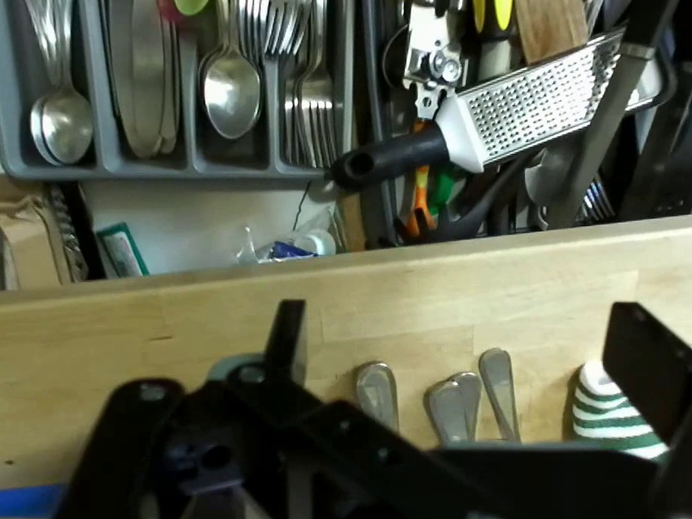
Operator: From the camera's point of view, is pixel column 391, row 64 or pixel column 35, row 479 farther away? Use a full sentence.
Robot: Comparing pixel column 35, row 479 with pixel column 391, row 64, the object at greater depth is pixel column 391, row 64.
Operator: I'd like to know the distance between pixel column 649, row 91 and the grater @ column 533, row 102. Use cm. Use a full sentence.
Robot: The distance of pixel column 649, row 91 from the grater @ column 533, row 102 is about 8.6 centimetres.
Operator: Is pixel column 551, row 485 or is pixel column 649, row 91 the farther one from the camera? Use a full sentence.
Robot: In this photo, of pixel column 551, row 485 and pixel column 649, row 91, the more distant one is pixel column 649, row 91.
Operator: Estimate the distance between the camera and pixel column 487, row 503. Use cm. Use a full sentence.
Robot: The camera sees pixel column 487, row 503 at a depth of 7.2 centimetres.
Operator: Estimate the distance between the camera and the grater @ column 533, row 102. Use cm. Use a full sentence.
Robot: The distance from the camera to the grater @ column 533, row 102 is 43.8 centimetres.
